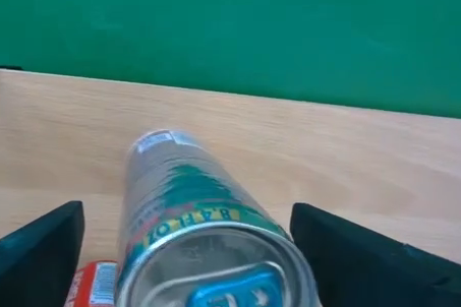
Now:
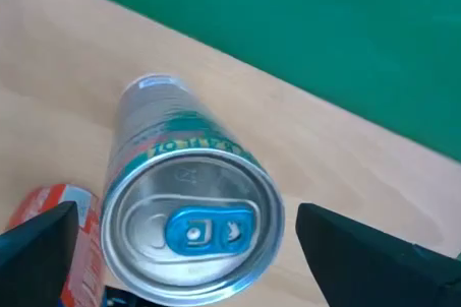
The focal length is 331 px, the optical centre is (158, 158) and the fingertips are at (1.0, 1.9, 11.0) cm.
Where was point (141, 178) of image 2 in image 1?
[145, 270]
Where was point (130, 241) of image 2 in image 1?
out of view
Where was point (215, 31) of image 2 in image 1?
[200, 71]
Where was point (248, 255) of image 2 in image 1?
out of view
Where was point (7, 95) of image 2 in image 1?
[21, 193]
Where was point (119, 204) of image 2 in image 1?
[130, 301]
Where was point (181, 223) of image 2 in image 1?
[201, 306]
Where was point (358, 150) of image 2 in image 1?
[388, 144]
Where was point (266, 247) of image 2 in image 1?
out of view
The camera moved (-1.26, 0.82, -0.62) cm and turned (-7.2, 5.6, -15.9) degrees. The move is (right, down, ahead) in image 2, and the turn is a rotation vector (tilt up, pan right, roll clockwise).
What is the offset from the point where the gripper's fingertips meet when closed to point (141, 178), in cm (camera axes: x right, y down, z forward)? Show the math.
Match in image 1: (145, 270)
Lens distortion: small
Corrected for the turn = (145, 270) rotated by (7.2, -5.6, 15.9) degrees = (90, 215)
Parallax in x = 90 - 141 = -51 px
Pixels from centre = 90 - 158 = -68 px
Depth = (focal length · move right - pixels from centre · move ahead) / parallax = (331 · (-1.26) - (-68) · (-0.62)) / (-51) = (-417.06 - 42.16) / (-51) = -459.22 / (-51) = 9.0 cm
Right of the camera = (x - centre x) · depth / focal length = (141 - 158) · 9.0 / 331 = -0.5 cm
Down from the camera = (y - centre y) · depth / focal length = (178 - 158) · 9.0 / 331 = 0.5 cm
From the fingertips = (right, down, depth) - fingertips = (-0.5, 0.5, 9.0) - (1.0, 1.9, 11.0) = (-1.5, -1.4, -2.0) cm
Between the fingers? no
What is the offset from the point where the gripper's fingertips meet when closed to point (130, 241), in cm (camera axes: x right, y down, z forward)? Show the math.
Match in image 1: out of view, so can't triangulate
Depth ≈ 9.3 cm
Right of the camera = (x - centre x) · depth / focal length = (130 - 158) · 9.3 / 331 = -0.8 cm
Down from the camera = (y - centre y) · depth / focal length = (241 - 158) · 9.3 / 331 = 2.3 cm
From the fingertips = (right, down, depth) - fingertips = (-0.8, 2.3, 9.3) - (1.0, 1.9, 11.0) = (-1.8, 0.4, -1.7) cm
Between the fingers? yes
